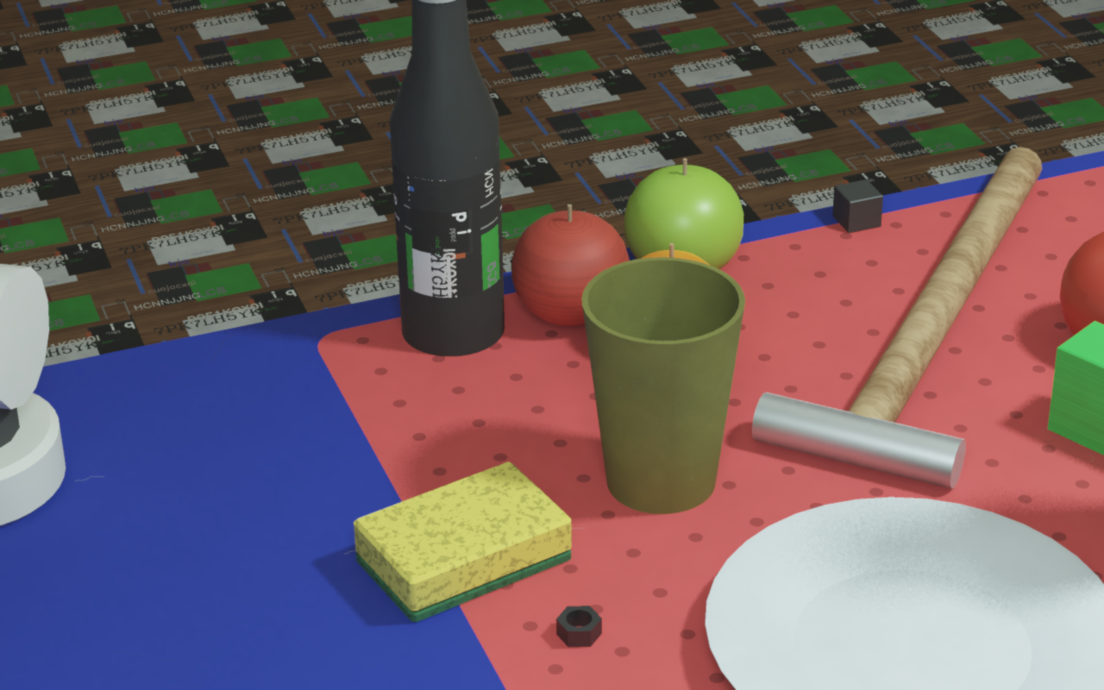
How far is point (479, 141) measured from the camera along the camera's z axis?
1335 millimetres

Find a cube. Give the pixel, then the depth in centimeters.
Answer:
(857, 206), 150.2 centimeters

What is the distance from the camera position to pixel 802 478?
1300mm

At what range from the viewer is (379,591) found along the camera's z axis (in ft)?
4.025

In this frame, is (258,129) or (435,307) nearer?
(435,307)

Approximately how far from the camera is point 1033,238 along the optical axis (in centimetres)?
150.3

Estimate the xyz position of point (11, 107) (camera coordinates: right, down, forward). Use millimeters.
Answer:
(-652, -287, 2966)

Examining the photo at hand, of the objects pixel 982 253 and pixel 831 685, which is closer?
pixel 831 685

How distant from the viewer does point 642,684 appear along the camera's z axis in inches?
45.87

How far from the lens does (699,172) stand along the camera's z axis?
56.91 inches

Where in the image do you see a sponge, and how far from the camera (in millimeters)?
(462, 541), 1216 millimeters

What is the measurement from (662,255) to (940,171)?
4.842ft

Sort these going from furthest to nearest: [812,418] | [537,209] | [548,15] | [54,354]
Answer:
[548,15]
[537,209]
[54,354]
[812,418]

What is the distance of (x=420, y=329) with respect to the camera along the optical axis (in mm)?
1399

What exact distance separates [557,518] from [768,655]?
0.133 m

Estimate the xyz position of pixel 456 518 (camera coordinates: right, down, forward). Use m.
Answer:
(-0.048, 0.087, 1.231)

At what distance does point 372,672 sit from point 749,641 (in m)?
0.181

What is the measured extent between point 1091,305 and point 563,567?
13.43 inches

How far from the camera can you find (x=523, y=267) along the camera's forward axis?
1400 mm
